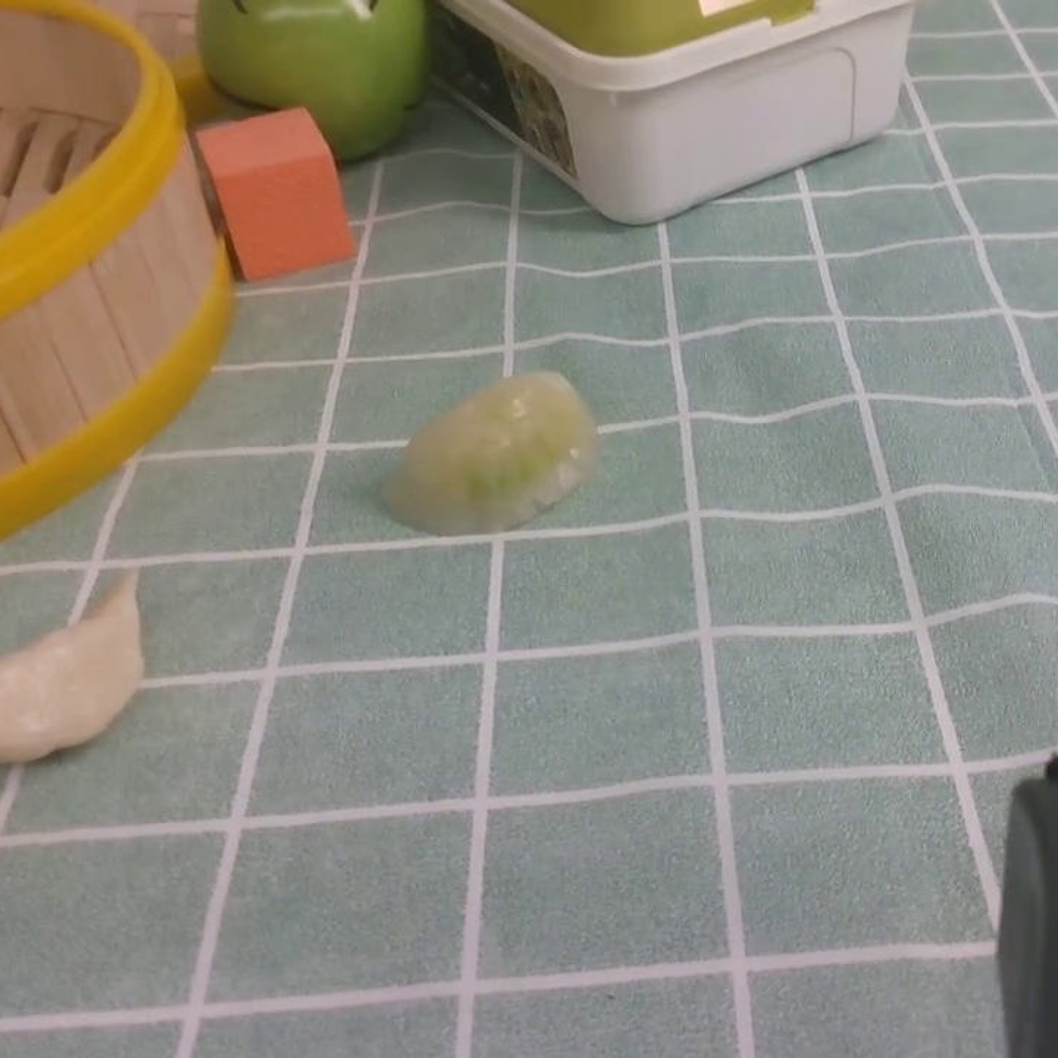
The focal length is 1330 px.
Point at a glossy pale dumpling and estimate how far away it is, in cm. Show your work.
Location: (504, 453)
Edges: (400, 520), (584, 405)
Size in the image = sqrt((584 - 400)^2 + (520 - 405)^2) = 217 px
Physical size: about 5.4 cm
Distance from the camera = focal length * physical size / size in the image = 1330 * 5.4 / 217 = 33.1 cm
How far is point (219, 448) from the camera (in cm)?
35.1
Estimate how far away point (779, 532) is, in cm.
31.7
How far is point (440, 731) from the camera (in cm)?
27.8
